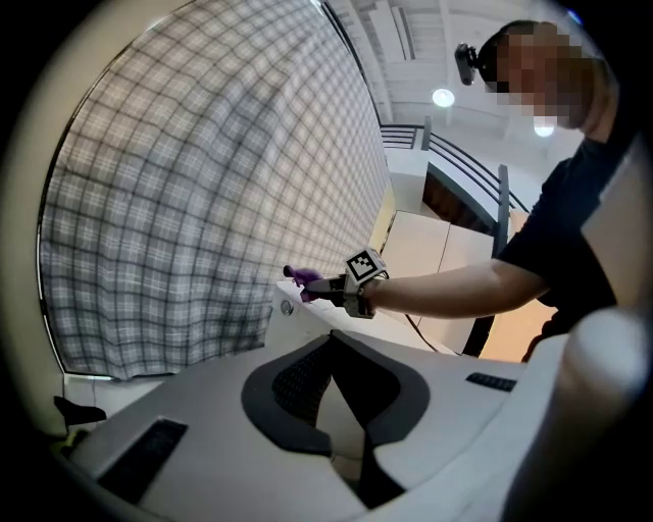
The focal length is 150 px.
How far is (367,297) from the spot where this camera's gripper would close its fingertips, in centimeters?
23.9

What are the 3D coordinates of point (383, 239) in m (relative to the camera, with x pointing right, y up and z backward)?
(0.806, 0.302, -2.183)

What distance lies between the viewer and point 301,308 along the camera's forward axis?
0.417 metres

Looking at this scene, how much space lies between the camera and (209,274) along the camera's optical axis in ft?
1.377

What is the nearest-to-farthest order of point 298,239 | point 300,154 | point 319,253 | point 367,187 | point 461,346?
point 300,154 → point 298,239 → point 319,253 → point 367,187 → point 461,346

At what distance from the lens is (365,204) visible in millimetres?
1262

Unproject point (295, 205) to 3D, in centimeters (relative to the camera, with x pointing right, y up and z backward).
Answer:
(-13.8, 22.8, -61.9)

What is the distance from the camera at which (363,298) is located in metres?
0.334

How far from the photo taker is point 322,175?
69.4 cm

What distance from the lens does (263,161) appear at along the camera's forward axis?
1.416 ft

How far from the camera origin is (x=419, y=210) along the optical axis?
309.5 cm

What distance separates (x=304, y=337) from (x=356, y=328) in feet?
0.488

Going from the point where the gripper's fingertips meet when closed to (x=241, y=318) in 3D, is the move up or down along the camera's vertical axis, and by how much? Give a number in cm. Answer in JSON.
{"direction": "down", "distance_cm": 18.3}

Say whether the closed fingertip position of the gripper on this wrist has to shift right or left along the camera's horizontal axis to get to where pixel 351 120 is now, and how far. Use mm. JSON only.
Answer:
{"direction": "right", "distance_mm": 127}

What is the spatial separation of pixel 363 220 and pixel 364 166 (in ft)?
1.521

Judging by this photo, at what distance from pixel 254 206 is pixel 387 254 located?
2162 millimetres

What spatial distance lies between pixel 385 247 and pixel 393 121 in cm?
399.4

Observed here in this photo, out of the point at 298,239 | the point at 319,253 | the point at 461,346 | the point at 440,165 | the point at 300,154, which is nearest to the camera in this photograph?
the point at 300,154

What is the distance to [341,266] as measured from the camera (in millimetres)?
1227

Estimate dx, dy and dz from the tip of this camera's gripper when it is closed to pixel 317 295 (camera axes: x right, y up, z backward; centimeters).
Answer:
(-3.4, -3.6, -27.0)

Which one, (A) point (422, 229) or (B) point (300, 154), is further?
(A) point (422, 229)

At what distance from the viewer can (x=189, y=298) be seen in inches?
14.52

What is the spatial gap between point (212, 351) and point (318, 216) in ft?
2.532

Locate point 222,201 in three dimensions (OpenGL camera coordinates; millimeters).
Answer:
(-310, 172, -388)

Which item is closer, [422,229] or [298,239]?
[298,239]

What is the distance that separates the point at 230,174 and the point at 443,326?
8.392 feet

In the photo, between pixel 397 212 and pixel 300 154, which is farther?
pixel 397 212
